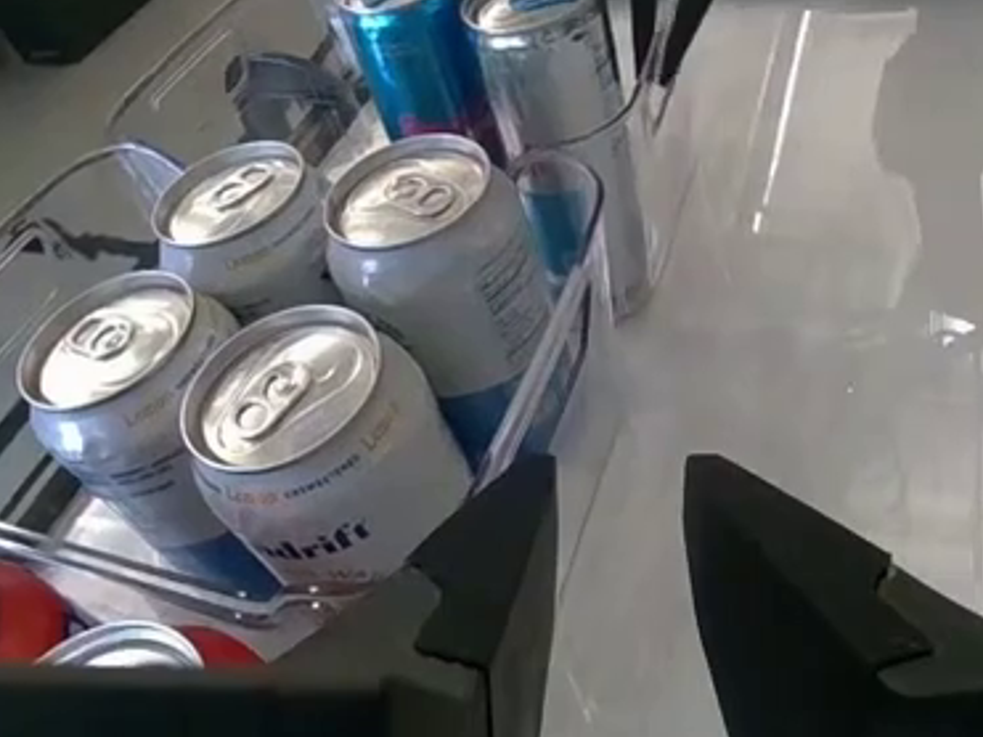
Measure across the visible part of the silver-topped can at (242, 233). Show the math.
True size: about 5.2 cm
Opposite edges: (159, 249), (321, 218)
Apparent size = sqrt((321 - 159)^2 + (249 - 218)^2) = 165 px
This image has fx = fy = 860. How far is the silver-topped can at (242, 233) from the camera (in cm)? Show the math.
Depth = focal length * true size / apparent size = 860 * 5.2 / 165 = 27.1 cm
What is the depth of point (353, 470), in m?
0.207
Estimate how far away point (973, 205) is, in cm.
38.0
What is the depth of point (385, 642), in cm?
6.0
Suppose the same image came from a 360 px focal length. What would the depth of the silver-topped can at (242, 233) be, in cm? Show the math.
Depth = focal length * true size / apparent size = 360 * 5.2 / 165 = 11.3 cm
